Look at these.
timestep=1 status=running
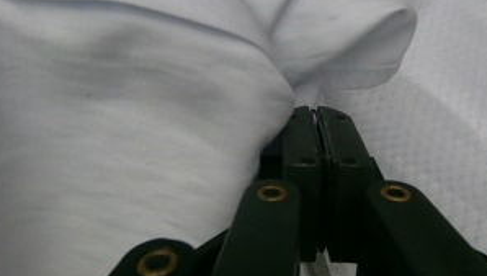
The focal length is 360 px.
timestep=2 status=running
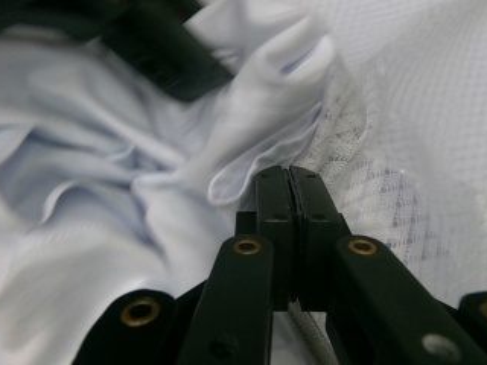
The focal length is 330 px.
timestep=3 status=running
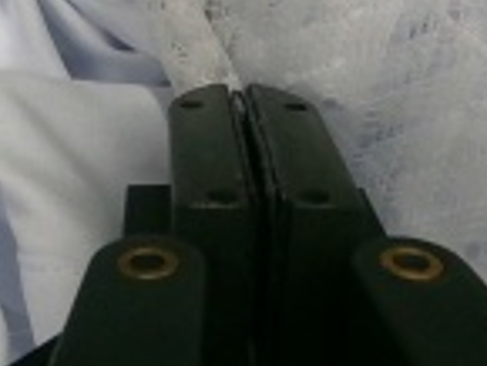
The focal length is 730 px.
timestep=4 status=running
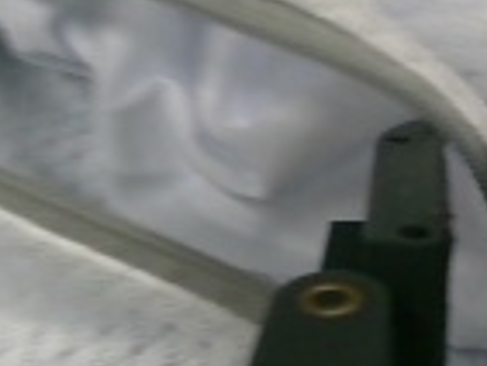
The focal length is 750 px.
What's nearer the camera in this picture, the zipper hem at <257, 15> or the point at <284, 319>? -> The point at <284, 319>.
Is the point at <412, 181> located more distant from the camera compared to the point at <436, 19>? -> Nope.
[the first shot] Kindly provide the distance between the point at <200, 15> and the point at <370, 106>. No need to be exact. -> 13 centimeters.
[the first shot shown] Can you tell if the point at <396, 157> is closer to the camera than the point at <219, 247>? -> Nope.
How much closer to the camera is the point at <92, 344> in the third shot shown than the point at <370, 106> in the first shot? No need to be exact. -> 15 centimeters.
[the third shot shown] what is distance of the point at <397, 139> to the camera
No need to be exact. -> 16 centimeters.
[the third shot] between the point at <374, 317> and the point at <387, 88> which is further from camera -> The point at <387, 88>.
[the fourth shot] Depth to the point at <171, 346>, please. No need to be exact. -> 14 centimeters.
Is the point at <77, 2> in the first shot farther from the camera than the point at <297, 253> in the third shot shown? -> Yep.
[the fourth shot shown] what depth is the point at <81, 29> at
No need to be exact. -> 16 centimeters.
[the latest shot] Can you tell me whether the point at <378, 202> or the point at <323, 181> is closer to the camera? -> The point at <378, 202>.
